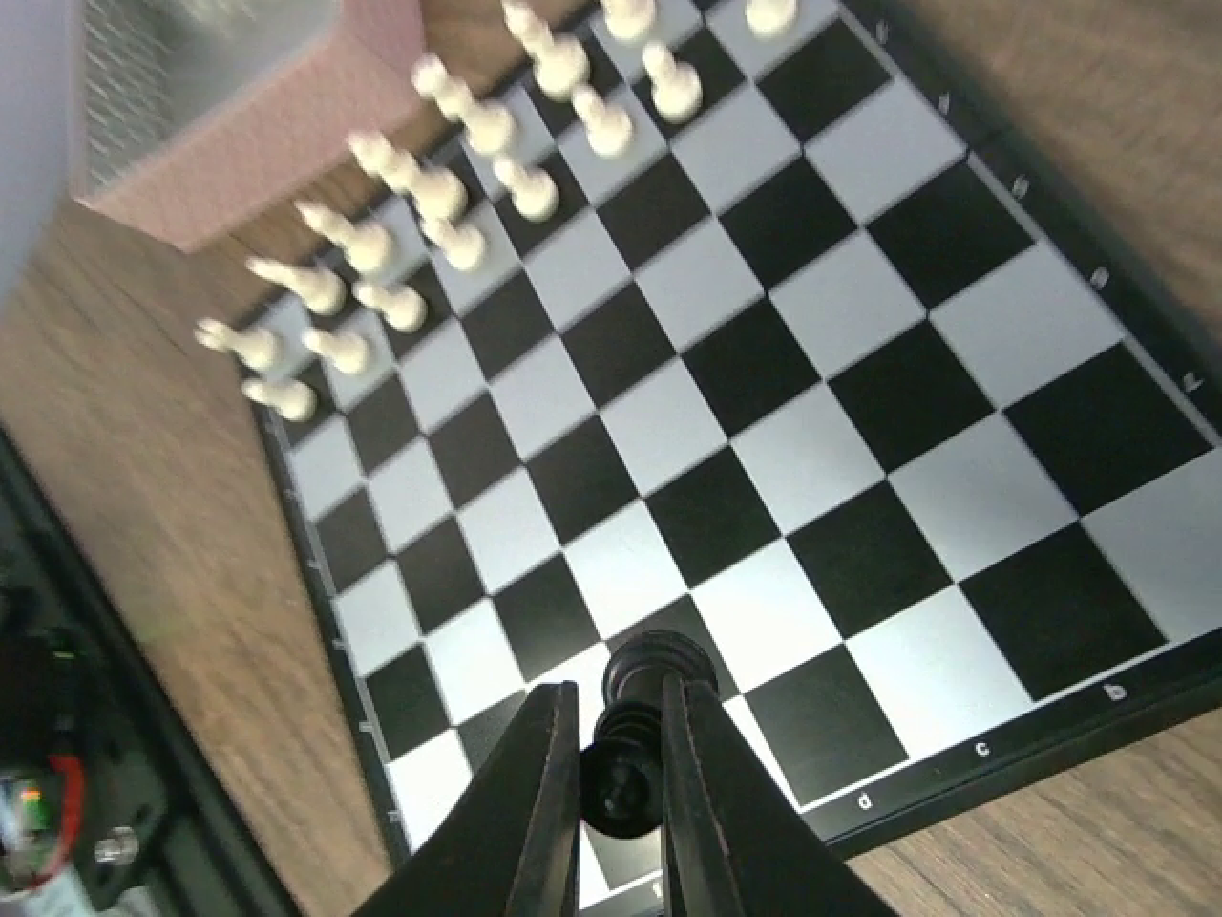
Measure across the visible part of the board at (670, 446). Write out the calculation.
True size ≈ 28.7 cm
Endpoints: (300, 562), (1162, 292)
Size in pixels = √((1162 − 300)² + (562 − 292)²) = 903 px
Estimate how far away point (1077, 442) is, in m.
0.177
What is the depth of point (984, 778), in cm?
17.5
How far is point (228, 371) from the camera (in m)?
0.353
